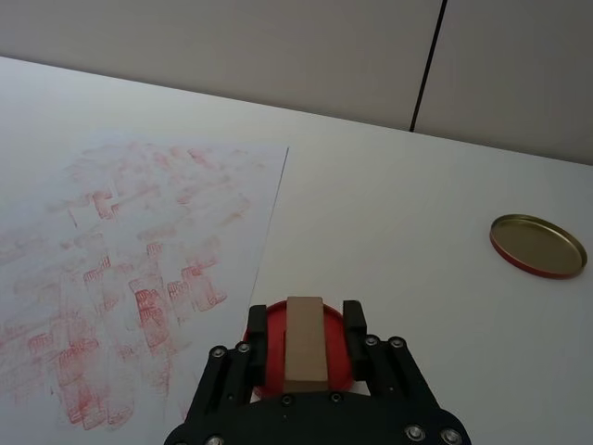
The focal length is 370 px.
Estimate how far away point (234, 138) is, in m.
0.390
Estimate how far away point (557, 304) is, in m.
0.240
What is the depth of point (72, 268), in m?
0.239
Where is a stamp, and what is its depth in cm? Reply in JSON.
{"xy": [305, 344], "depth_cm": 15.0}
